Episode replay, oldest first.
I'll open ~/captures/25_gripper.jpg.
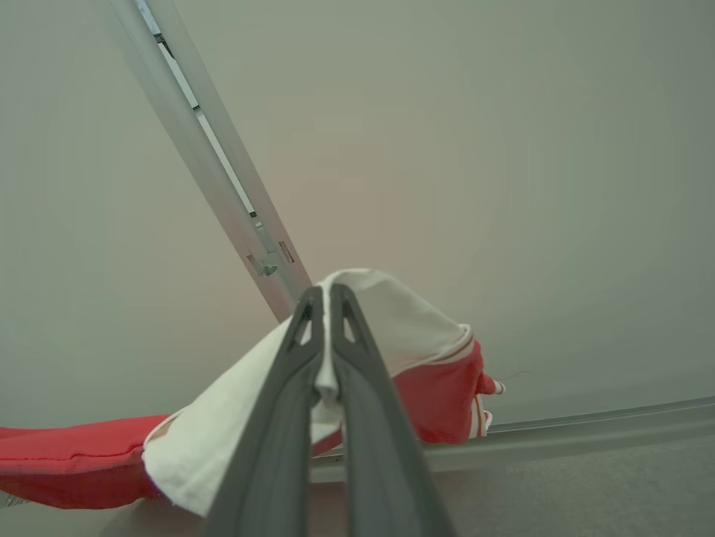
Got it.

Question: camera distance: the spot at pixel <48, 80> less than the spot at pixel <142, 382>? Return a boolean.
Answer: True

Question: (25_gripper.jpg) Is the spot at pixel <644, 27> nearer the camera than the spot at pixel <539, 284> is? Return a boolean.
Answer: True

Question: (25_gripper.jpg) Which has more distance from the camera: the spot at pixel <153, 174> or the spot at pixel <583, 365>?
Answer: The spot at pixel <583, 365>, I'd say.

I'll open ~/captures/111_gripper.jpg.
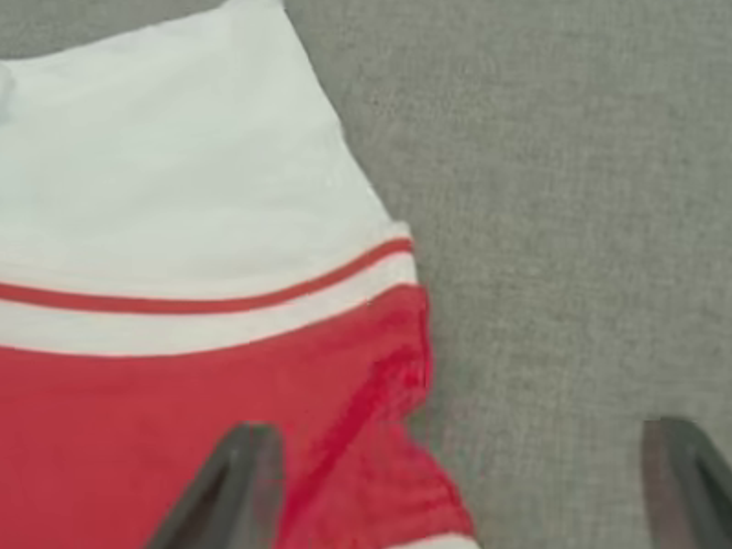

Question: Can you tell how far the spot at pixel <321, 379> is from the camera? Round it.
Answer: It's roughly 19cm from the lens.

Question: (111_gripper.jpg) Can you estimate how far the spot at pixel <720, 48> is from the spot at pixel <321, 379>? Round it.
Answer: Somewhere around 15cm.

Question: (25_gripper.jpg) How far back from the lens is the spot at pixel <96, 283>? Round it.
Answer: It's roughly 52cm from the lens.

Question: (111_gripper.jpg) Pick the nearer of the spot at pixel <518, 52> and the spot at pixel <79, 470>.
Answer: The spot at pixel <79, 470> is in front.

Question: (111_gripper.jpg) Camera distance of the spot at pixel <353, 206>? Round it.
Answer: Close to 22cm.

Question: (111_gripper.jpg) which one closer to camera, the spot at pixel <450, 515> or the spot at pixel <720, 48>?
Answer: The spot at pixel <450, 515> is nearer the lens.

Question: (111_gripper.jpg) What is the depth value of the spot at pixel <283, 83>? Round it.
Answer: Roughly 25cm.

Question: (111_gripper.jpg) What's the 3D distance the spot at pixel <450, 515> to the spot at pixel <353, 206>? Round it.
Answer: It comes to 8cm.

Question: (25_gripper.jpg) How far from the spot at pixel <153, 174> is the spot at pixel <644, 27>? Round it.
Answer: I get 52cm.

